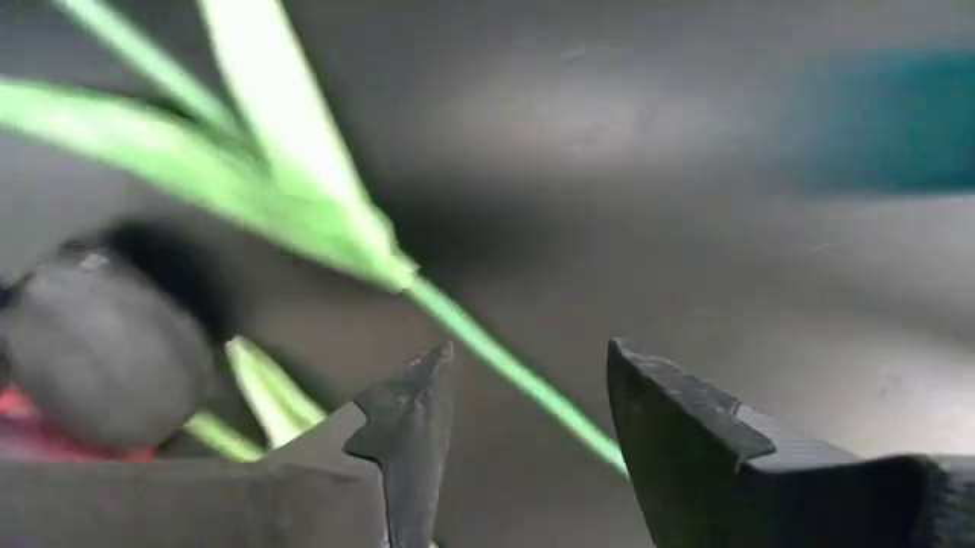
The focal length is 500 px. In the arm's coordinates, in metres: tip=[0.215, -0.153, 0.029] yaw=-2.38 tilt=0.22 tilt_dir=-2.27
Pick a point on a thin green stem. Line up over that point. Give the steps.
Thin green stem: pixel (511, 370)
Going straight down, the gripper lands at: (490, 291)
Error right in the picture ~ 0.008 m
Error up in the picture ~ -0.030 m
Picture right, in the arm's axes = (cos(yaw), sin(yaw)) = (cos(-2.38), sin(-2.38)) = (-0.724, -0.690)
Picture up, in the arm's axes = (-sin(yaw), cos(yaw)) = (0.690, -0.724)
Move = error right * picture right + error up * picture up = 0.008 * (-0.724, -0.690) + (-0.030) * (0.690, -0.724) = (-0.026, 0.016) m
Goal = tip + move = (0.215, -0.153) + (-0.026, 0.016) = (0.189, -0.137) m
Length of the move = sqrt((-0.026)**2 + 0.016**2) = 0.031 m
Lined up already (within 0.02 m)? 0.031 >= 0.02, so no
